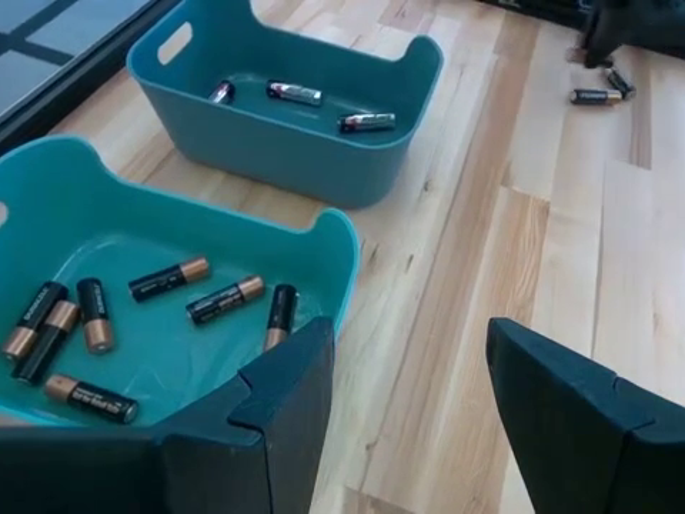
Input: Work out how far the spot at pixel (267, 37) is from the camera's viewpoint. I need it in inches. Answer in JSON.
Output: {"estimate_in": 16.0}
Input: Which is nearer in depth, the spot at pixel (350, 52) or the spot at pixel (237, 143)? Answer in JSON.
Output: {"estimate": "spot at pixel (237, 143)"}
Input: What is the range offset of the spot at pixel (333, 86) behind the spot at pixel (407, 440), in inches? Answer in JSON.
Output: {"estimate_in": 6.0}
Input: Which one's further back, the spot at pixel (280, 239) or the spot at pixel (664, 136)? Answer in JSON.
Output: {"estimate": "spot at pixel (664, 136)"}
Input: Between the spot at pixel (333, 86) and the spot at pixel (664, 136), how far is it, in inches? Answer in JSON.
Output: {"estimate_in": 13.0}
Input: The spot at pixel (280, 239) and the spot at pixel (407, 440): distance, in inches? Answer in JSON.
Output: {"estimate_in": 5.6}
